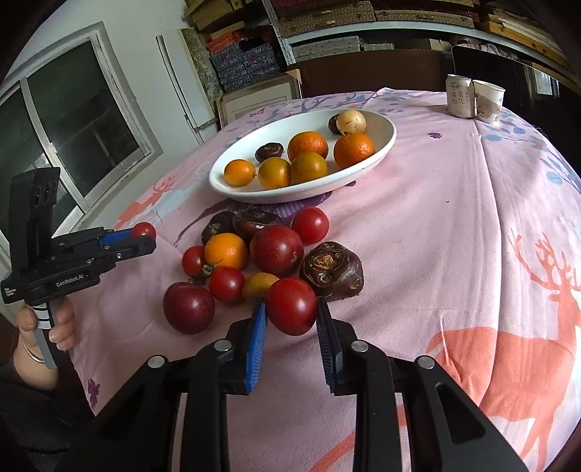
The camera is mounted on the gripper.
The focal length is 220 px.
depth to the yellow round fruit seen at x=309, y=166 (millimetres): 206
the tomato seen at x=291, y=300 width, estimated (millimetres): 27
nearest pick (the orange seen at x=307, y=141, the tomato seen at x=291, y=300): tomato
